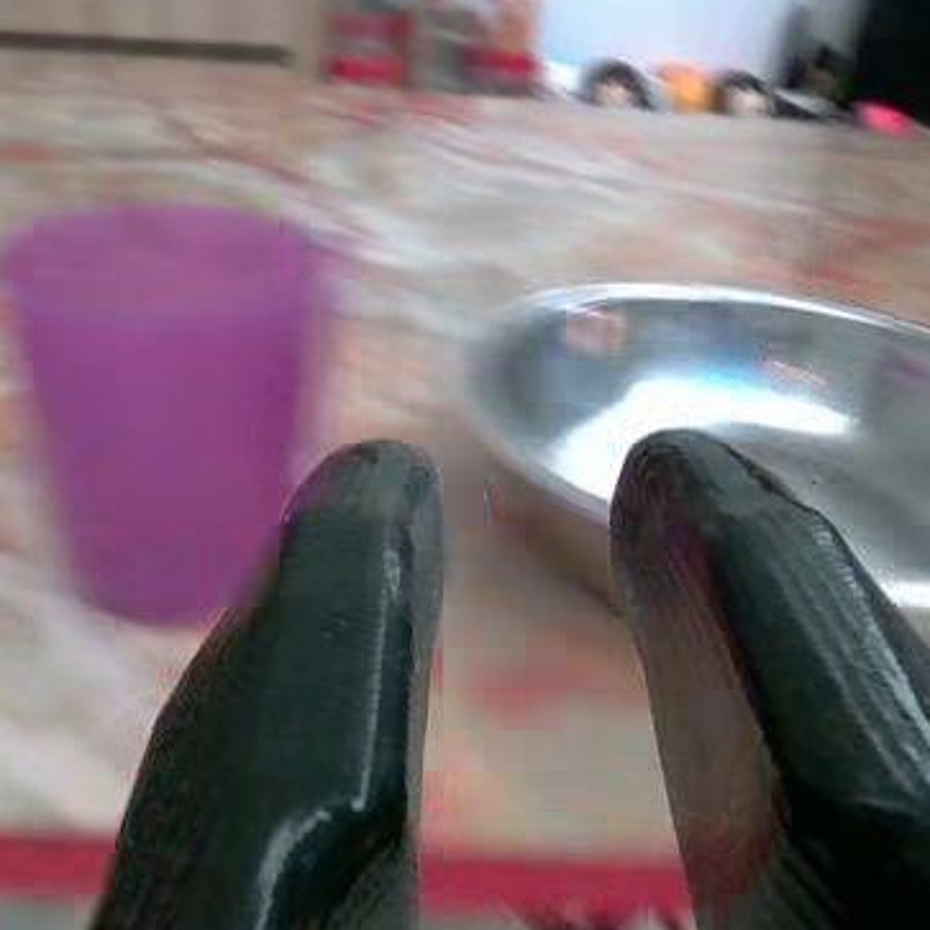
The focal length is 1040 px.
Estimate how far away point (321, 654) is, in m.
0.06
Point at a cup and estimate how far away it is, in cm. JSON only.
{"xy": [155, 416], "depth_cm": 21.1}
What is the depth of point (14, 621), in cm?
24.2
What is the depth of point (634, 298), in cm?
32.6
